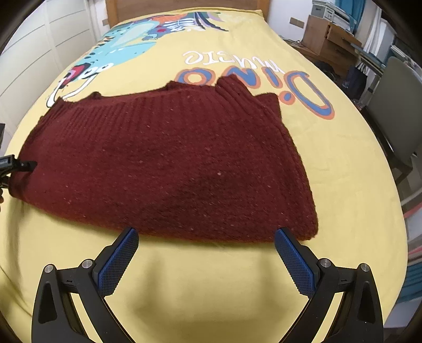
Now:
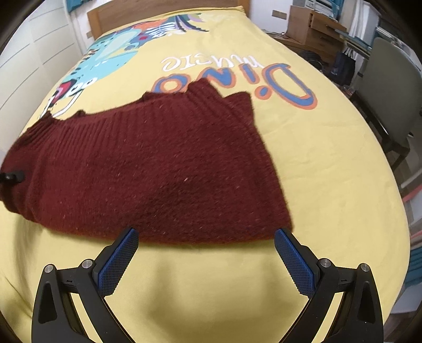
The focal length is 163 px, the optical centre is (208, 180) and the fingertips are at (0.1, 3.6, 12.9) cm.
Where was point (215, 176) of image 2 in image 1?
[247, 174]
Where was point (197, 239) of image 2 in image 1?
[227, 237]
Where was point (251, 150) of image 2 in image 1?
[283, 151]
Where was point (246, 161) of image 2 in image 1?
[277, 162]
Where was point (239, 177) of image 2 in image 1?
[271, 176]
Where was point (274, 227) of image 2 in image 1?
[302, 228]
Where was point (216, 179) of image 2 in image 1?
[249, 176]
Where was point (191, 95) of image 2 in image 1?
[221, 89]
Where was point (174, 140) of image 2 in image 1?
[205, 132]
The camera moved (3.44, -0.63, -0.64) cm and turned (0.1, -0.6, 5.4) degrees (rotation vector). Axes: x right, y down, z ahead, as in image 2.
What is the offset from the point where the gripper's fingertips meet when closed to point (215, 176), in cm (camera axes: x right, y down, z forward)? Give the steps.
Same point in image 1: (247, 174)
Lens distortion: small
Corrected for the turn = (247, 174) rotated by (-0.1, 0.6, -5.4) degrees = (248, 171)
Shift in x = 248 - 215 = 33 px
Pixels from centre = 248 - 208 = 40 px
Depth = (focal length · move right - pixels from centre · move ahead) / shift = (163 · 3.44 - 40 · (-0.64)) / 33 = (560.72 - (-25.6)) / 33 = 586.32 / 33 = 17.8 cm
Right of the camera ≈ 0.7 cm
Down from the camera ≈ -0.3 cm
From the fingertips = (right, down, depth) - fingertips = (0.7, -0.3, 17.8) - (0.1, 3.6, 12.9) = (0.6, -3.9, 4.9) cm
Between the fingers? no
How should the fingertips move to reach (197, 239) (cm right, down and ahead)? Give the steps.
Same point in image 1: (227, 237)
Lens distortion: small
Corrected for the turn = (227, 237) rotated by (-0.1, 0.6, -5.4) degrees = (234, 235)
Shift in x = 234 - 197 = 37 px
Pixels from centre = 234 - 208 = 26 px
Depth = (focal length · move right - pixels from centre · move ahead) / shift = (163 · 3.44 - 26 · (-0.64)) / 37 = (560.72 - (-16.64)) / 37 = 577.36 / 37 = 15.6 cm
Right of the camera ≈ -1.1 cm
Down from the camera ≈ 6.0 cm
From the fingertips = (right, down, depth) - fingertips = (-1.1, 6.0, 15.6) - (0.1, 3.6, 12.9) = (-1.2, 2.4, 2.7) cm
Between the fingers? no
